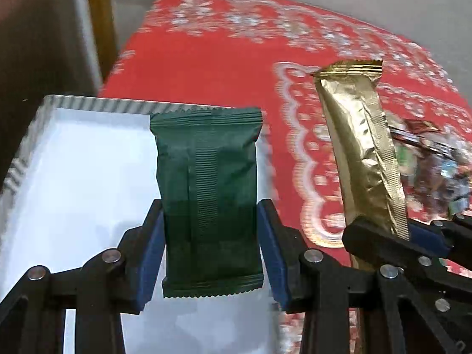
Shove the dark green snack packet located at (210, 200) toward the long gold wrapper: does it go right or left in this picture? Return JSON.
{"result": "right"}
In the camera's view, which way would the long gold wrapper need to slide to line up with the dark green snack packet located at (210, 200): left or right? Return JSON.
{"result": "left"}
